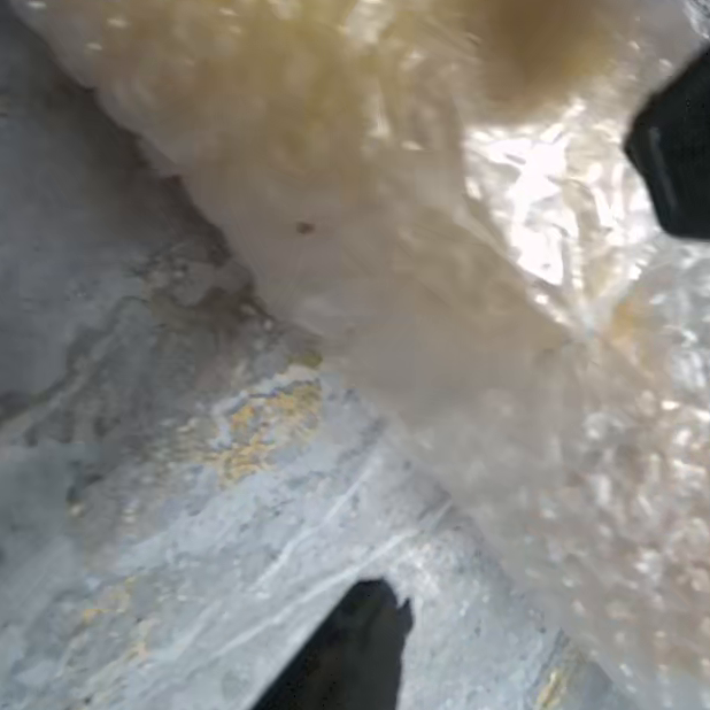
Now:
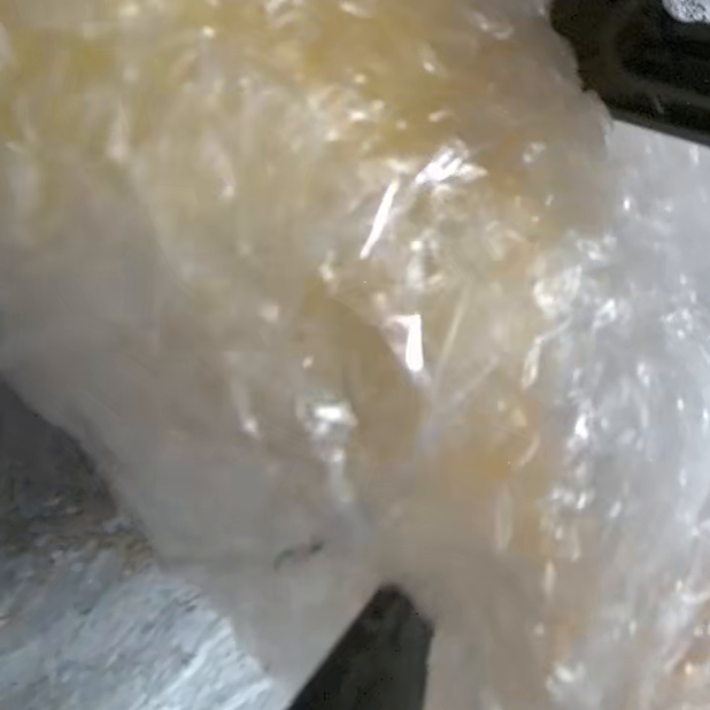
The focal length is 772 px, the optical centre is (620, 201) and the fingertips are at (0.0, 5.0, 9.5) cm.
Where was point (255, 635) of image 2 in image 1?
[330, 539]
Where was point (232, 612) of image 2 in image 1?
[311, 520]
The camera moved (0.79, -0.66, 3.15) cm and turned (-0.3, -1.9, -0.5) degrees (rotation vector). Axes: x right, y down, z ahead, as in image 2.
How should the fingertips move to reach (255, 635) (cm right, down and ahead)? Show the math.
Match in image 1: (330, 539)
Lens distortion: small
Without the rotation = (330, 539) rotated by (0.3, 1.9, 0.5) degrees = (357, 528)
Disparity in y = 528 - 635 = -107 px
Pixels from centre = 528 - 201 = 327 px
Depth = (focal length * move down - pixels from centre * move ahead) / disparity = (772 * (-0.66) - 327 * 3.15) / (-107) = (-509.52 - 1030.05) / (-107) = -1539.57 / (-107) = 14.4 cm
Right of the camera ≈ -6.8 cm
Down from the camera ≈ 7.6 cm
From the fingertips = (right, down, depth) - fingertips = (-6.8, 7.6, 14.4) - (0.0, 5.0, 9.5) = (-6.8, 2.6, 4.9) cm
Would closing now pinch that exact spot? no
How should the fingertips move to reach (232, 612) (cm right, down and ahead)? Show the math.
Match in image 1: (311, 520)
Lens distortion: small
Without the rotation = (311, 520) rotated by (0.3, 1.9, 0.5) degrees = (338, 509)
Disparity in x = 338 - 232 = 106 px
Pixels from centre = 338 - 620 = -282 px
Depth = (focal length * move right - pixels from centre * move ahead) / disparity = (772 * 0.79 - (-282) * 3.15) / 106 = (609.88 - (-888.3)) / 106 = 1498.18 / 106 = 14.1 cm
Right of the camera ≈ -7.1 cm
Down from the camera ≈ 7.1 cm
From the fingertips = (right, down, depth) - fingertips = (-7.1, 7.1, 14.1) - (0.0, 5.0, 9.5) = (-7.1, 2.1, 4.6) cm
Would closing now pinch that exact spot? no
